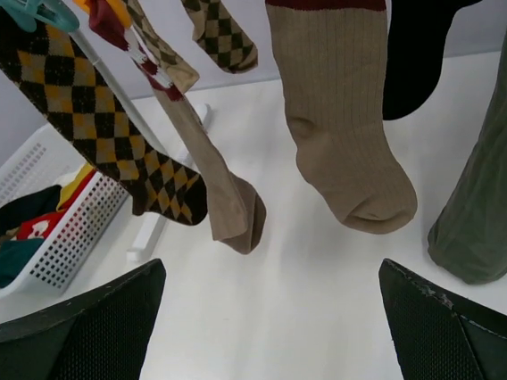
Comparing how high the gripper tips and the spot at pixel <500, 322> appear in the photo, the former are higher.
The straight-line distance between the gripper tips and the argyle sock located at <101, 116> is 0.269m.
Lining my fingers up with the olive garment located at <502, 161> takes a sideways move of 0.173m to the right.
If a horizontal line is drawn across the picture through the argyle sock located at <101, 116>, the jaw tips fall below it.
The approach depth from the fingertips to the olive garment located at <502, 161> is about 0.120m.
